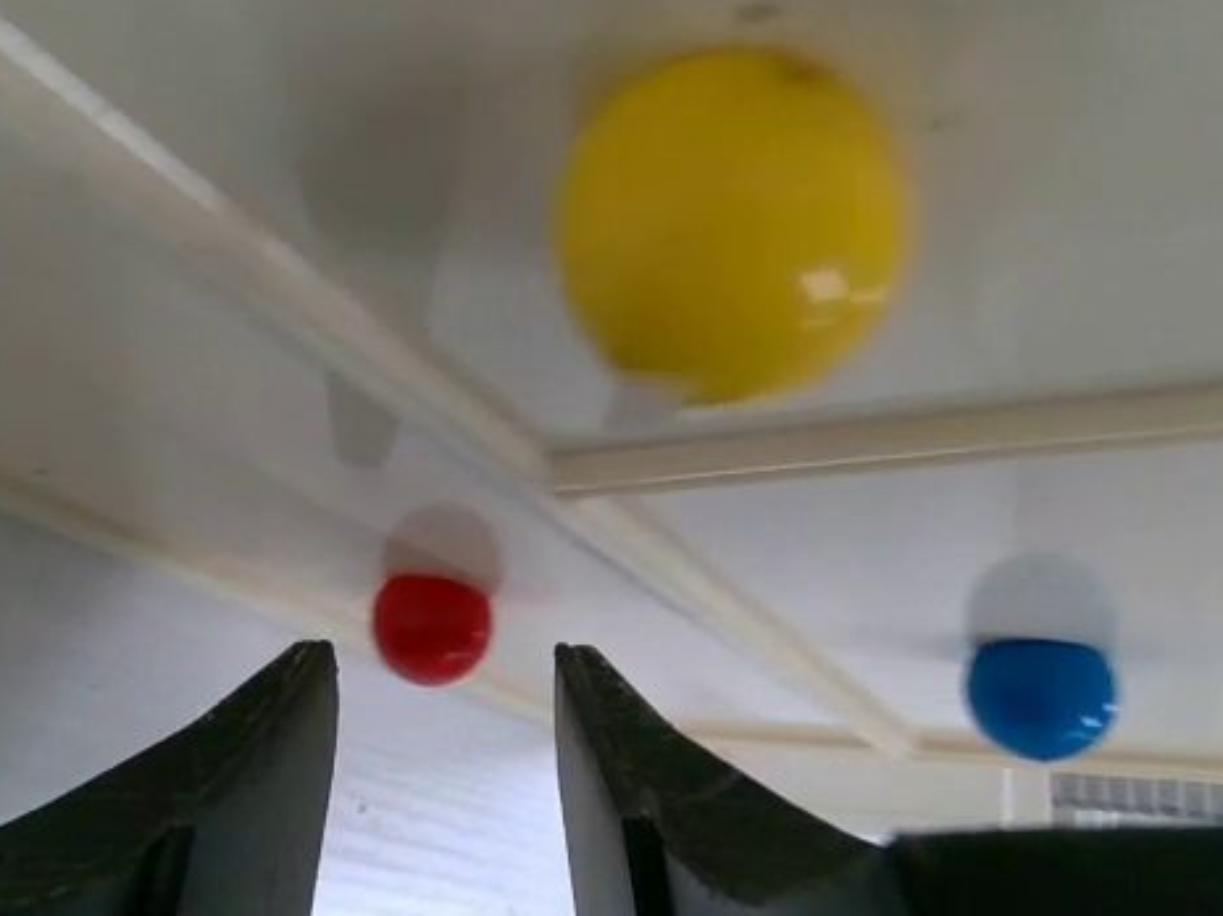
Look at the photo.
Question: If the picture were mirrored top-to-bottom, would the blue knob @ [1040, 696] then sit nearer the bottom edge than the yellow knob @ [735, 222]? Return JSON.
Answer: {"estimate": "no"}

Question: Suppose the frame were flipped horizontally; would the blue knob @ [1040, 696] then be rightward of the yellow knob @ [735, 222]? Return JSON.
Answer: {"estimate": "no"}

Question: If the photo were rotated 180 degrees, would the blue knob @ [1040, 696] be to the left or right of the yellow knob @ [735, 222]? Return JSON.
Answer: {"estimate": "left"}

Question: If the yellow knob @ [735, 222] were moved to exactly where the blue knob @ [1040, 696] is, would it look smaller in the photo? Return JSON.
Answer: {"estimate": "yes"}

